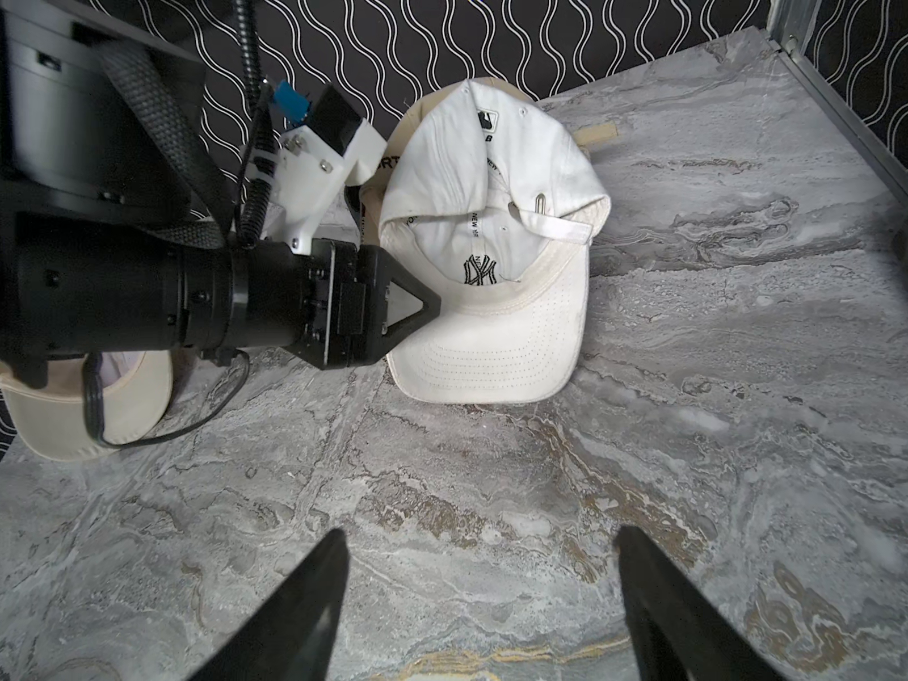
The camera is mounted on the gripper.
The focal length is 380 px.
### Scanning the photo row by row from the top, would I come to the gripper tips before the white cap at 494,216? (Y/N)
N

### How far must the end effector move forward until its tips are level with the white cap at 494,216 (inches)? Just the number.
12.0

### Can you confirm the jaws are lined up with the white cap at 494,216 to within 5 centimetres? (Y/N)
Y

